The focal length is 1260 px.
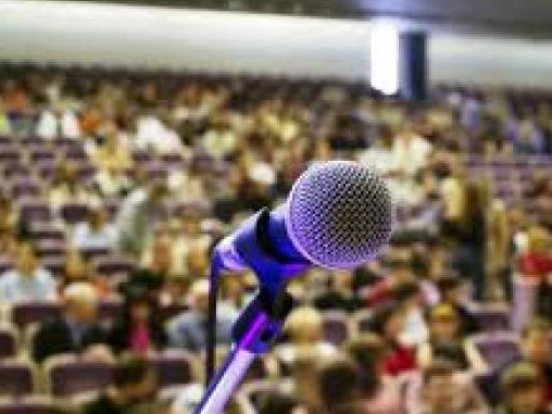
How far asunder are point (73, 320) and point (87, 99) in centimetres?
1004

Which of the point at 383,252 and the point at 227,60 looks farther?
the point at 227,60

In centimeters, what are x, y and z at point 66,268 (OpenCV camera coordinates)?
(-134, 40, 809)

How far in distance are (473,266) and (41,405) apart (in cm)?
477

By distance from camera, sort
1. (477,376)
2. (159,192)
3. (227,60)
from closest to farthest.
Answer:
(477,376)
(159,192)
(227,60)

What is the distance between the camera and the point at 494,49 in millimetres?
23304

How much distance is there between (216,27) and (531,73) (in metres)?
6.51

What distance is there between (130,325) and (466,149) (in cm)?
1025

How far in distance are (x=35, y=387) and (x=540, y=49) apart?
62.7 ft

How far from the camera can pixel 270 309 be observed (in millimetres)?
1557

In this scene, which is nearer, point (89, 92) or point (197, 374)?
point (197, 374)

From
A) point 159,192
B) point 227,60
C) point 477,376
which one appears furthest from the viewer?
point 227,60

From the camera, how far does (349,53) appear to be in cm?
2157

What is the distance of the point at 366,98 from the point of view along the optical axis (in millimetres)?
19052

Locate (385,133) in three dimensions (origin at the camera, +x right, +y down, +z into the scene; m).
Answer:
(1.28, -0.87, 14.85)

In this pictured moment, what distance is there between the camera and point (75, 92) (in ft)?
55.2

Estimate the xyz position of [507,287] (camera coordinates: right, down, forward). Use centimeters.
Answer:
(177, 61, 960)

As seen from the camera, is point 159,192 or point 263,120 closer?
point 159,192

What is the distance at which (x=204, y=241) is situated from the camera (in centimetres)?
872

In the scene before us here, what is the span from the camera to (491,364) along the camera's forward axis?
696 centimetres

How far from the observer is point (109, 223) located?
34.4 ft

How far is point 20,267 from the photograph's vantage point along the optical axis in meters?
7.93

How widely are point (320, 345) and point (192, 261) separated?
200cm
